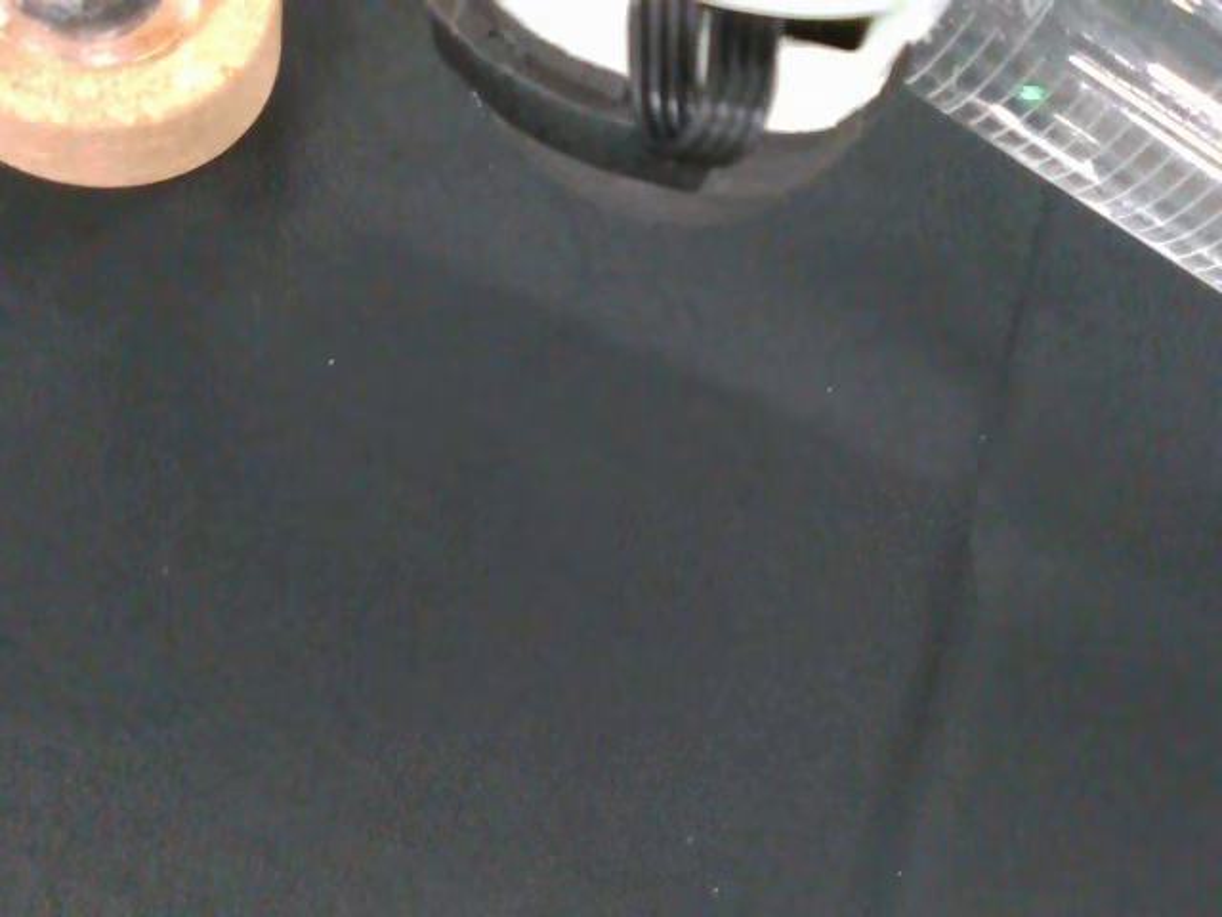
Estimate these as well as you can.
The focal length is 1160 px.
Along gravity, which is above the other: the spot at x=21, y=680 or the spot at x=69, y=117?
The spot at x=69, y=117.
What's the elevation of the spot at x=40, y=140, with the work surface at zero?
21 millimeters.
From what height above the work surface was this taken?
266 millimeters.
